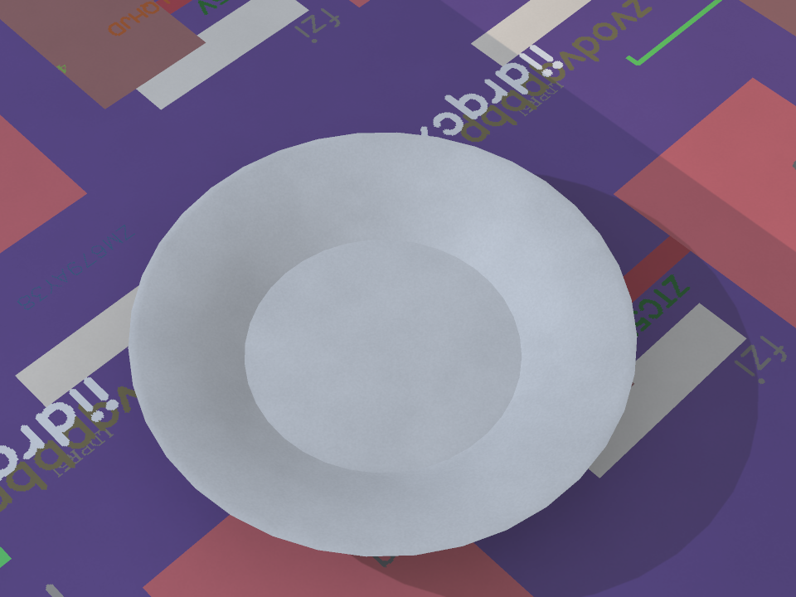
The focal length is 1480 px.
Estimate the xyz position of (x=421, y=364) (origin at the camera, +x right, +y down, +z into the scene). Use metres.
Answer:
(0.007, 0.021, 0.465)

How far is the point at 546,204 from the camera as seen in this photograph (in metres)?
0.485

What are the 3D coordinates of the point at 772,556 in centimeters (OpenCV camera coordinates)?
(11.0, 7.6, 43.3)

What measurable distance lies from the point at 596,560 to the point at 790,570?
0.056 meters

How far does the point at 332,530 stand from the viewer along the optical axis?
1.373 ft

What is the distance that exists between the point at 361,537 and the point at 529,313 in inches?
3.94

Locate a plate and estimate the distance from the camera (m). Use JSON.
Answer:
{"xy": [382, 344], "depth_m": 0.470}

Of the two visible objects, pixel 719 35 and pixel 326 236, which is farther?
pixel 719 35

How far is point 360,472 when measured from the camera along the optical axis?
44.3cm

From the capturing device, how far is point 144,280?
18.30 inches

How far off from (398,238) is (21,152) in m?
0.138

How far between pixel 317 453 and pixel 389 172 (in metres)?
0.104

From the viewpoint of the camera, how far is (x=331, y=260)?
488 millimetres

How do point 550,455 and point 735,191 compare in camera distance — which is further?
point 735,191

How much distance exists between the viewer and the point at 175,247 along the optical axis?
0.474 m

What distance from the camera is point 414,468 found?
0.444 metres

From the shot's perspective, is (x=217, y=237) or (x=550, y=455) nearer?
(x=550, y=455)

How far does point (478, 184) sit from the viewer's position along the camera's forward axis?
49.3cm
